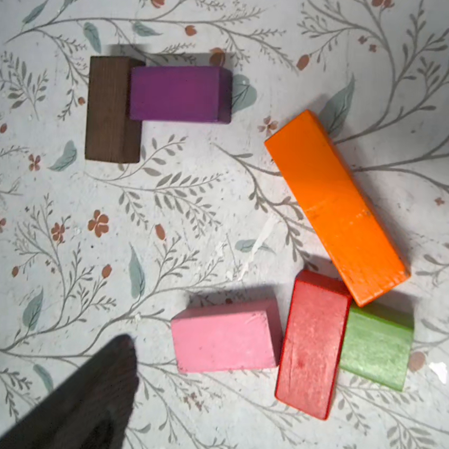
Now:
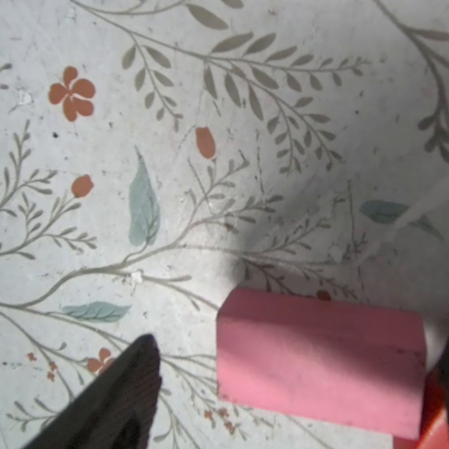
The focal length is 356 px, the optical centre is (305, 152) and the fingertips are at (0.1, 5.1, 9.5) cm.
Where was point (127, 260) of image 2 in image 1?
[131, 308]
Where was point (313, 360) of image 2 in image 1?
[218, 334]
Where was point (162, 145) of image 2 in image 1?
[141, 238]
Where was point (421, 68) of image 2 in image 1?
[243, 171]
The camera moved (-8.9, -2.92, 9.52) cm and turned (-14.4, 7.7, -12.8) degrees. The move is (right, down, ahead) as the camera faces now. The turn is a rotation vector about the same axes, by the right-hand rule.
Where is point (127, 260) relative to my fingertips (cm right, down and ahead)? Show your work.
Match in image 1: (131, 308)
Lens distortion: small, but non-square pixels can throw off triangulation
Estimated depth ≈ 12.5 cm
Right of the camera ≈ -6.3 cm
Down from the camera ≈ 3.5 cm
Offset = (right, down, depth) − fingertips = (-6.3, 3.5, 12.5) − (0.1, 5.1, 9.5) = (-6.4, -1.6, 3.0) cm
Is that point where the fingertips would close? no
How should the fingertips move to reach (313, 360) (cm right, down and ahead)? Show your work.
Match in image 1: (218, 334)
Lens distortion: small
With the camera's turn undone = (218, 334) rotated by (14.4, -7.7, 12.8) degrees = (147, 211)
Parallax in x = 147 − 313 = -166 px
Pixels from centre = 147 − 305 = -158 px
Depth = (focal length × move right − pixels from centre × move ahead) ÷ parallax = (356 × (-8.9) − (-158) × 9.52) ÷ (-166) = (-3168.4 − (-1504.16)) ÷ (-166) = -1664.24 ÷ (-166) = 10.0 cm
Right of the camera ≈ 0.2 cm
Down from the camera ≈ 5.4 cm
Offset = (right, down, depth) − fingertips = (0.2, 5.4, 10.0) − (0.1, 5.1, 9.5) = (0.1, 0.3, 0.5) cm
Is that point where the fingertips would close? yes
